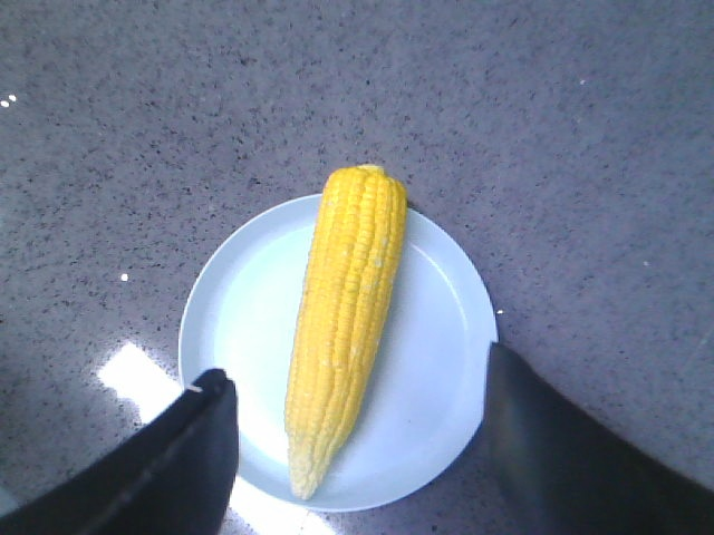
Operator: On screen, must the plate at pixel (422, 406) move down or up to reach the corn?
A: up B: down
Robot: A: up
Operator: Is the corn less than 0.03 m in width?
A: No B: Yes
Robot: A: No
